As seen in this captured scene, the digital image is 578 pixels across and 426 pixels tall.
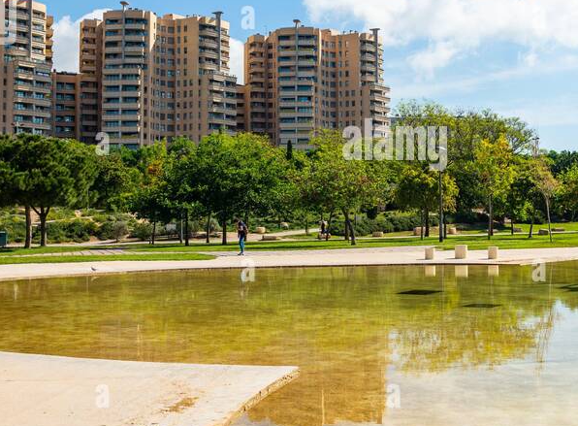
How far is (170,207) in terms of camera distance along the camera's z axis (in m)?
51.3

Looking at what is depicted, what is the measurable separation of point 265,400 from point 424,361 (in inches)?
118

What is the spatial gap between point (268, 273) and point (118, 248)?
2224cm

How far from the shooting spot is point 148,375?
9.76 m

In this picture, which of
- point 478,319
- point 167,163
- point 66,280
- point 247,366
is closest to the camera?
point 247,366

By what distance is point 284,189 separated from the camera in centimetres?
5120

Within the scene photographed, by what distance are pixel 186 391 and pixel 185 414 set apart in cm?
103

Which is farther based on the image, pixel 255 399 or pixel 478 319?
pixel 478 319

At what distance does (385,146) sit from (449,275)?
1892 inches

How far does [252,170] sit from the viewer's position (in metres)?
48.8

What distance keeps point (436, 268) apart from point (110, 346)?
1966 cm

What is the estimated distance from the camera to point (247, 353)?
39.0ft

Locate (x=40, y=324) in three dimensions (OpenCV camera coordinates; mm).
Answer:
(-4933, 2235, 15711)

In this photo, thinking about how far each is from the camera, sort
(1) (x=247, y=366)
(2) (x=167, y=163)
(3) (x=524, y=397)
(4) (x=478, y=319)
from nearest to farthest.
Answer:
(3) (x=524, y=397), (1) (x=247, y=366), (4) (x=478, y=319), (2) (x=167, y=163)

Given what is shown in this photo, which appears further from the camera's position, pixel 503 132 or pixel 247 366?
pixel 503 132

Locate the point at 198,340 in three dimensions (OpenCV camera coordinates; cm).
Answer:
(-155, 224, 1337)

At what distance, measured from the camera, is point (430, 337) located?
12948 millimetres

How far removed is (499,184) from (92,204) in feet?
151

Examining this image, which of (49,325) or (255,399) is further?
(49,325)

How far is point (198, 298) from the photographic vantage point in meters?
20.5

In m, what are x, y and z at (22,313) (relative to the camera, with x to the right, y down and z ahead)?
(-5.89, 2.25, 17.57)

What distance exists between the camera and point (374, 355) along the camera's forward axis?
11290 millimetres

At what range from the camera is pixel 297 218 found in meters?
69.5
